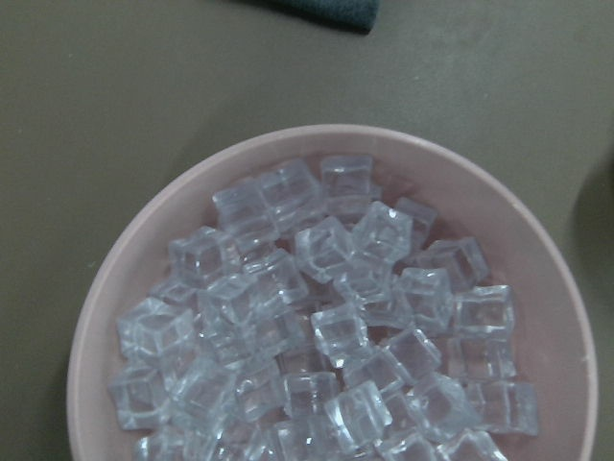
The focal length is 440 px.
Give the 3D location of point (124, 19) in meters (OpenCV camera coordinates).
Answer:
(-0.111, -0.126, 0.267)

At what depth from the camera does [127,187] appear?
0.260 metres

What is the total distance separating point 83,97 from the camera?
261 mm

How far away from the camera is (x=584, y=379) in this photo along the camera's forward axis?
0.177 metres

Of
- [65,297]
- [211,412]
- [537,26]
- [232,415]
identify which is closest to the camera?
[211,412]

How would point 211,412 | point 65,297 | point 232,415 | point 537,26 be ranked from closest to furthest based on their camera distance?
point 211,412
point 232,415
point 65,297
point 537,26

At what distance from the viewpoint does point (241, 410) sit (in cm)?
20.2

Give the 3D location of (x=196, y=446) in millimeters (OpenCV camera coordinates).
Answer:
(-47, 91, 186)

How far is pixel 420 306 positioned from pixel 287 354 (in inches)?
2.69

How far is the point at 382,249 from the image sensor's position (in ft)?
0.648

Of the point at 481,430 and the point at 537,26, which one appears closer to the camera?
the point at 481,430

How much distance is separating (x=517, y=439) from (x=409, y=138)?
14.5 centimetres

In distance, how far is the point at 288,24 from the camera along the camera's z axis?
0.277 metres

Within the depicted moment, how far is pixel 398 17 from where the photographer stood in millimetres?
284

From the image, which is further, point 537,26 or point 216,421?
point 537,26

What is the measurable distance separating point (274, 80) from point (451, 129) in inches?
4.54

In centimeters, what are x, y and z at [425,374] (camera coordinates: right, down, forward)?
(5.6, 7.0, 21.3)

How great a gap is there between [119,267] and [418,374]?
0.471 ft

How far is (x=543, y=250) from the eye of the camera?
179mm

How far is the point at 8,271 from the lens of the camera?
0.250m

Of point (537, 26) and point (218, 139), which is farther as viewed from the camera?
point (537, 26)

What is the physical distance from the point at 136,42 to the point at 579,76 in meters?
0.286

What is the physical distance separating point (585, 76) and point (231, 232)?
0.261 m
